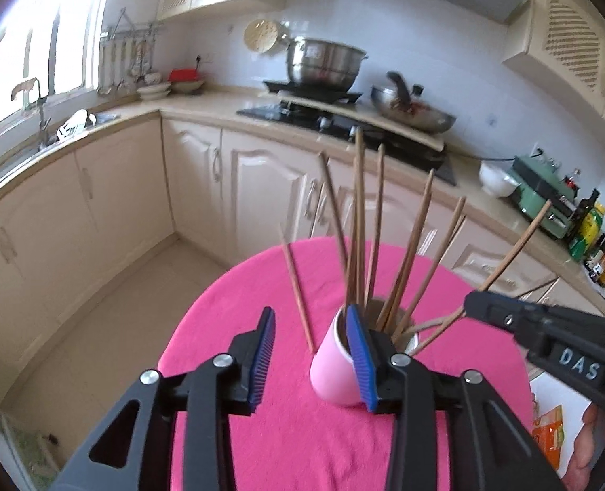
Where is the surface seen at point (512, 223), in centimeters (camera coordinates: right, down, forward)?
(57.5, -6.5, 49.9)

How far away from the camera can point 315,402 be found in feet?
0.757

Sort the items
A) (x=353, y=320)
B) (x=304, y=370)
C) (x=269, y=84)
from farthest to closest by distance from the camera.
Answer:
(x=269, y=84)
(x=304, y=370)
(x=353, y=320)

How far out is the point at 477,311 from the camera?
0.375 feet

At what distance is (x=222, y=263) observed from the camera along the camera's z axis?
4.024ft

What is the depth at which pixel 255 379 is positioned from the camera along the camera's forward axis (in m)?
0.074

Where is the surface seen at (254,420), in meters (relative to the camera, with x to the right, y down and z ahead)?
(-0.051, 0.179, 0.206)

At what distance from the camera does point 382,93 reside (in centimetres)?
63.3

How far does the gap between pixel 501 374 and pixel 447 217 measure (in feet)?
1.358

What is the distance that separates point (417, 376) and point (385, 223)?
64.1 centimetres

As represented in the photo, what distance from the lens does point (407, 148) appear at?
70.7 cm

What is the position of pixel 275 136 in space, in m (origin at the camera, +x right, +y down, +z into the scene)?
(-0.080, -0.319, 0.677)

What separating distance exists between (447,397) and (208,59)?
1.801m

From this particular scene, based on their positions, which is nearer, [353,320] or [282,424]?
[353,320]

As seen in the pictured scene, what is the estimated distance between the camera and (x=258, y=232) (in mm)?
952

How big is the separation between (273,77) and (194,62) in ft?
2.220

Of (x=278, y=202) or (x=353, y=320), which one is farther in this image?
(x=278, y=202)

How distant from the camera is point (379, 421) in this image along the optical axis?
0.217 m

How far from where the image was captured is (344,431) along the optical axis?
0.207 meters

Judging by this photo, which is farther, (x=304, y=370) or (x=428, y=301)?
(x=428, y=301)

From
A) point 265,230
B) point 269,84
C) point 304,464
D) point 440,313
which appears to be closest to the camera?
point 304,464

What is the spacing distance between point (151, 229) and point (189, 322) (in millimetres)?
1065

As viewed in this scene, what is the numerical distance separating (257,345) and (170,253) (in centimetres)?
135.2
